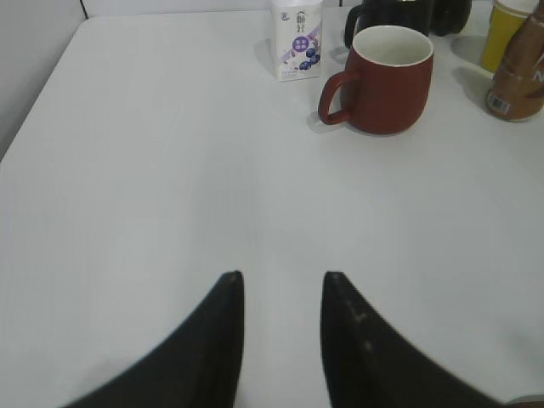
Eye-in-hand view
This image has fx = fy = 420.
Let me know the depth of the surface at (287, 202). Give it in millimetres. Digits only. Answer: 383
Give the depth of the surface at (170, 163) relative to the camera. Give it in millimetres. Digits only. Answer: 422
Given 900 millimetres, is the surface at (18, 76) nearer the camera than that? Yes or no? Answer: yes
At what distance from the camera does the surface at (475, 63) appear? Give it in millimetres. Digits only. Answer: 537
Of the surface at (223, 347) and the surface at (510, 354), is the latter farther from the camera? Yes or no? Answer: yes
